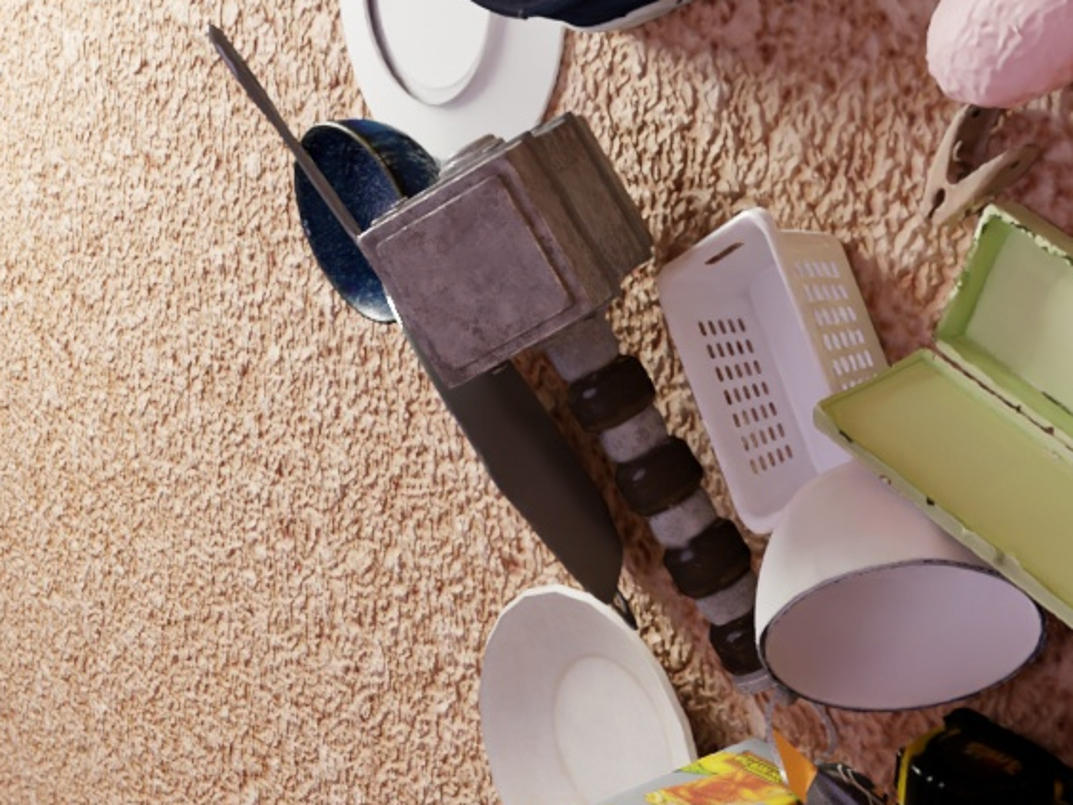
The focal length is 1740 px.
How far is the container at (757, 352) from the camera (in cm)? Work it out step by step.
Endpoints: (737, 212), (831, 469)
Actual span: about 12.0 cm
Span in the image = sqrt((831 - 737)^2 + (469 - 212)^2) = 274 px
Distance = focal length * actual span / span in the image = 1740 * 12.0 / 274 = 76.2 cm
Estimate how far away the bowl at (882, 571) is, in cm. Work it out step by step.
Endpoints: (792, 499), (1012, 676)
Actual span: about 11.5 cm
Span in the image = sqrt((1012 - 792)^2 + (676 - 499)^2) = 282 px
Distance = focal length * actual span / span in the image = 1740 * 11.5 / 282 = 71.0 cm
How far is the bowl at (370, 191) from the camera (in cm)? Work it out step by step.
Endpoints: (365, 118), (365, 318)
Actual span: about 11.0 cm
Span in the image = 318 - 118 = 200 px
Distance = focal length * actual span / span in the image = 1740 * 11.0 / 200 = 95.7 cm
